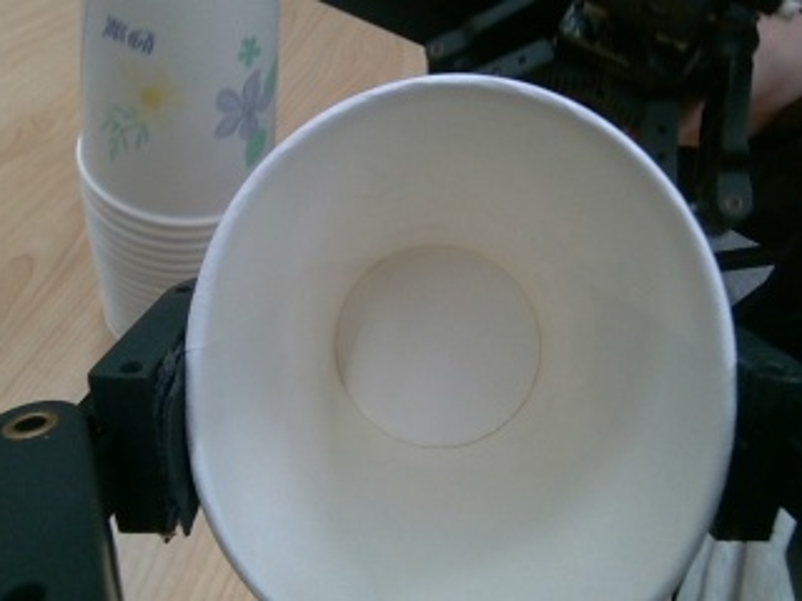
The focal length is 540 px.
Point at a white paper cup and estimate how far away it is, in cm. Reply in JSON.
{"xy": [181, 56], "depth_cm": 14.9}
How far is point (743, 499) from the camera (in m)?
0.069
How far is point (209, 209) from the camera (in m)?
0.184
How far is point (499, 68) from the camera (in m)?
0.207
